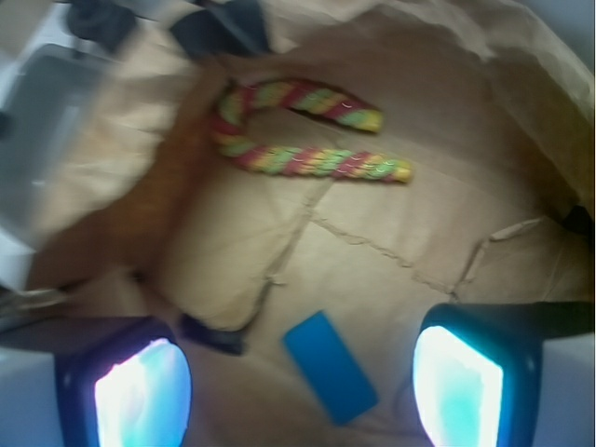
<question>Is it more than 80 mm from the camera to the spot at pixel (x=426, y=47)?</question>
<answer>yes</answer>
<question>For this image, determine the depth of the spot at pixel (x=549, y=188).</question>
<answer>174 mm</answer>
<question>the depth at the spot at pixel (x=280, y=59)?</question>
<answer>180 mm</answer>
<question>At what distance from the camera does the spot at pixel (x=418, y=205) appear?</question>
<answer>192 mm</answer>
<question>Can you estimate how far the spot at pixel (x=426, y=47) is from the spot at pixel (x=549, y=188)?</question>
<answer>115 mm</answer>
<question>distance from camera to the spot at pixel (x=394, y=426)?</question>
<answer>180 mm</answer>
<question>what depth is the spot at pixel (x=396, y=372) at</question>
<answer>186 mm</answer>
